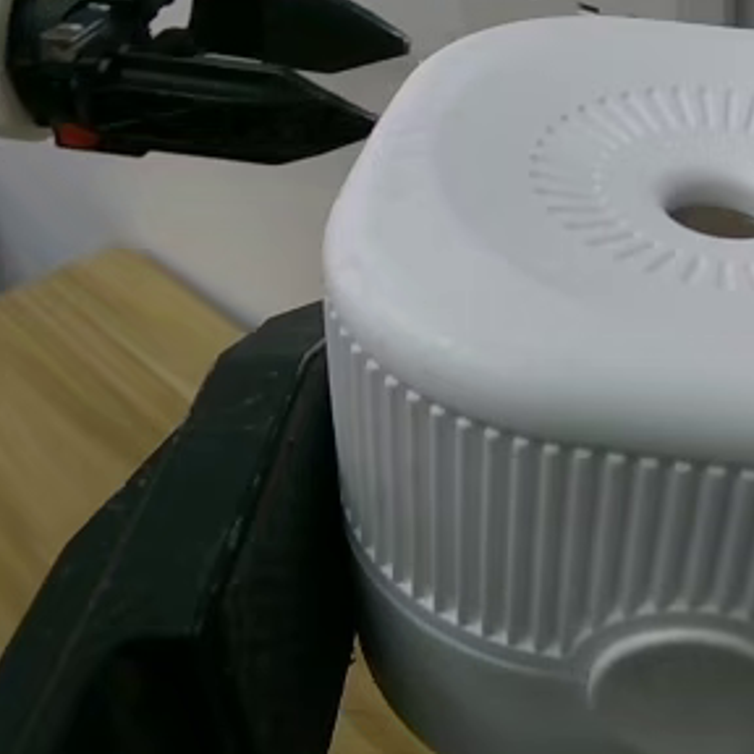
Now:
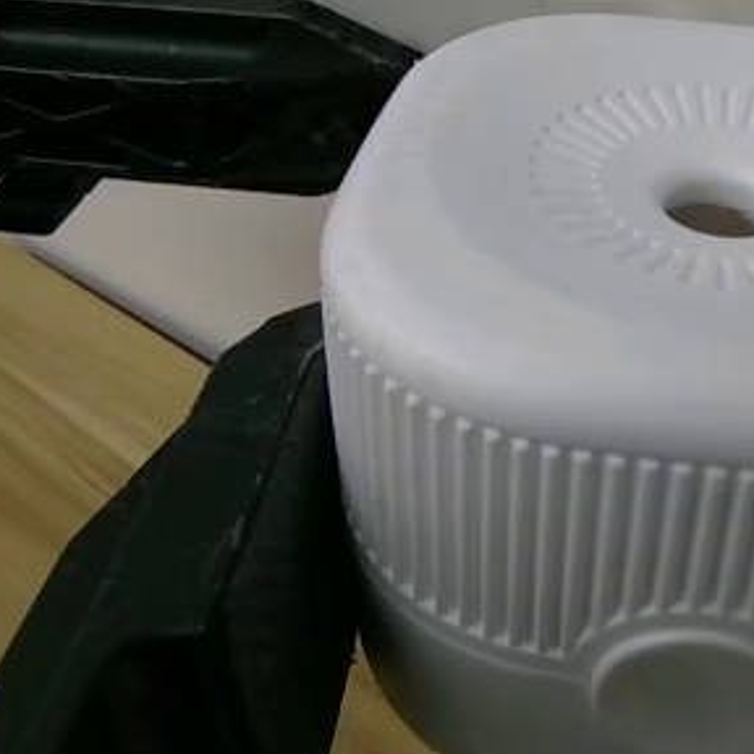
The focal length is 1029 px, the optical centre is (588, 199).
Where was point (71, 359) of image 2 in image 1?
[179, 341]
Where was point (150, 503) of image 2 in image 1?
on the gripper
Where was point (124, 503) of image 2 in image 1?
on the gripper
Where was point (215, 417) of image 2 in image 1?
on the gripper
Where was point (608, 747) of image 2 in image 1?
on the gripper
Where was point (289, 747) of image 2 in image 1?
on the gripper
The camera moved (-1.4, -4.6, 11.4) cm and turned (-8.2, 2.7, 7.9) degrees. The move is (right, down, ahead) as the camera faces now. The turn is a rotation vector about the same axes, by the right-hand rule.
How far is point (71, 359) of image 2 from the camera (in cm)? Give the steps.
In image 1: (179, 341)
Lens distortion: small
Corrected for the turn = (179, 341) rotated by (8.2, -2.7, -7.9) degrees = (141, 253)
Shift in y = 253 - 359 = -106 px
Pixels from centre = 253 - 199 = 54 px
Depth = (focal length · move down - pixels from centre · move ahead) / shift = (1029 · (-4.6) - 54 · 11.4) / (-106) = (-4733.4 - 615.6) / (-106) = -5349 / (-106) = 50.5 cm
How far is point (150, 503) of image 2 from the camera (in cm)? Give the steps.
In image 1: it moves with the camera, so can't triangulate
Depth by eye ≈ 6.4 cm
